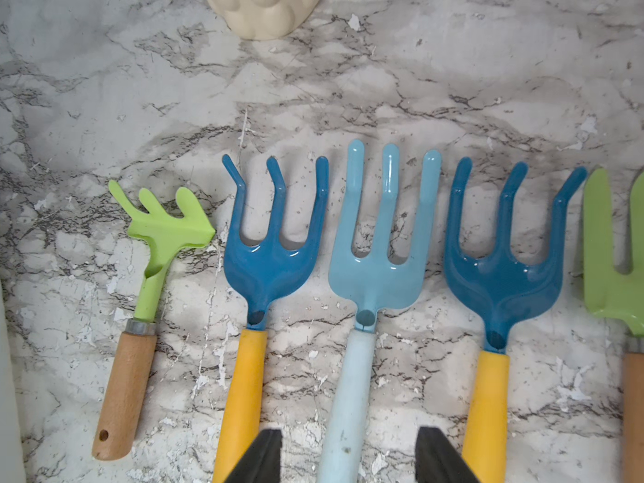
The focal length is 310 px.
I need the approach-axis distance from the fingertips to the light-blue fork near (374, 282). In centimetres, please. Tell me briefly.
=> Something like 11.8 centimetres.
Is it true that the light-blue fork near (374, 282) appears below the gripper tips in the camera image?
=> No.
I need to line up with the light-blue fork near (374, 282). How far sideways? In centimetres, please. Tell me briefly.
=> 2.1 centimetres to the right.
